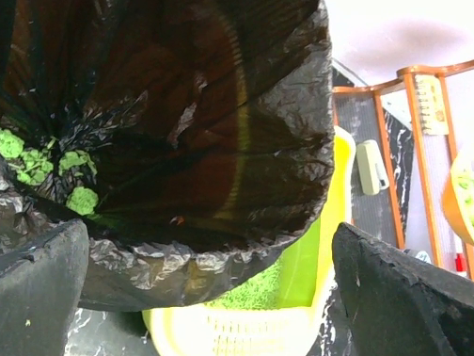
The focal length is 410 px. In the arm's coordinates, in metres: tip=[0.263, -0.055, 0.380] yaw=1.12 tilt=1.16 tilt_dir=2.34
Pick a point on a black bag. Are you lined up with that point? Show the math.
Black bag: pixel (138, 55)
Going straight down, the gripper lands at: (2, 235)
Error right in the picture ≈ 0.097 m
Error up in the picture ≈ 0.192 m
Picture right, in the arm's axes = (cos(yaw), sin(yaw)) = (cos(1.12), sin(1.12)) = (0.436, 0.900)
Picture up, in the arm's axes = (-sin(yaw), cos(yaw)) = (-0.900, 0.436)
Move = error right × picture right + error up × picture up = 0.097 × (0.436, 0.900) + 0.192 × (-0.900, 0.436) = (-0.131, 0.171) m
Goal = tip + move = (0.263, -0.055) + (-0.131, 0.171) = (0.132, 0.116) m
Distance to move = √((-0.131)² + 0.171²) = 0.215 m
Lined up (within 0.02 m)? 0.215 ≥ 0.02, so no
